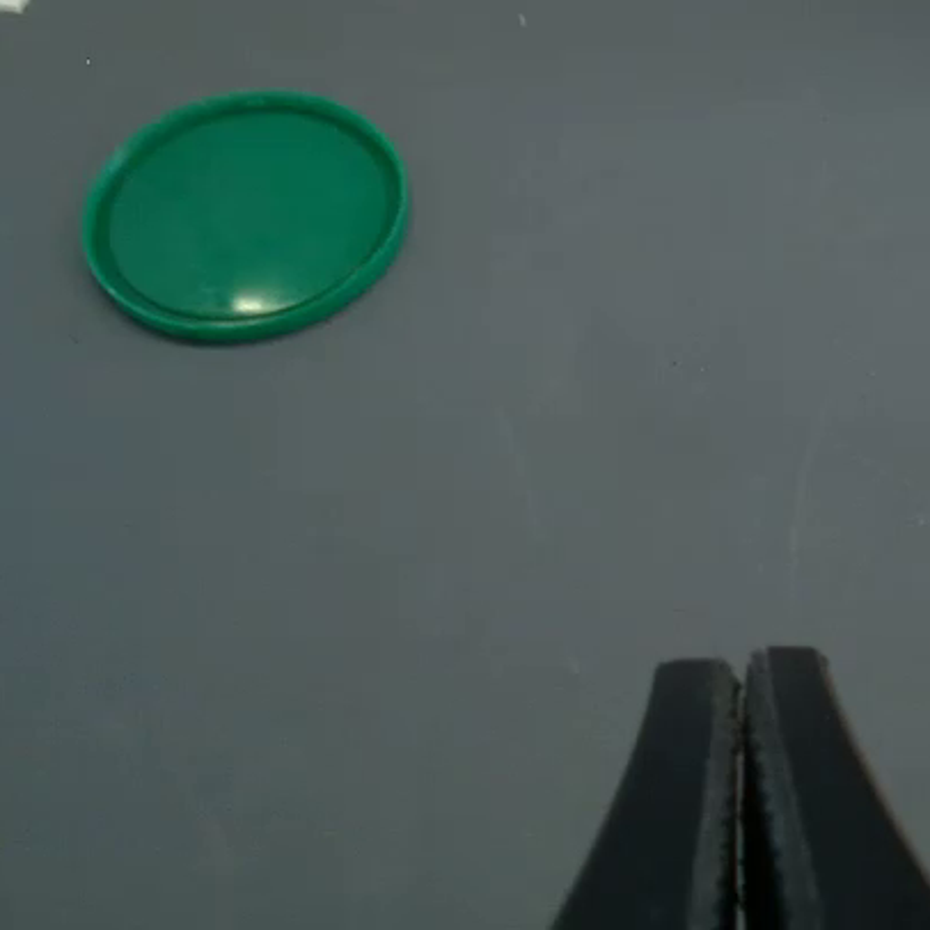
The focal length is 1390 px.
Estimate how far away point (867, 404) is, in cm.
36.0
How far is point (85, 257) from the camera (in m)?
0.385
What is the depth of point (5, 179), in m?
0.401
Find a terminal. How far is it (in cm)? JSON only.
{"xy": [248, 216], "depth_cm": 39.0}
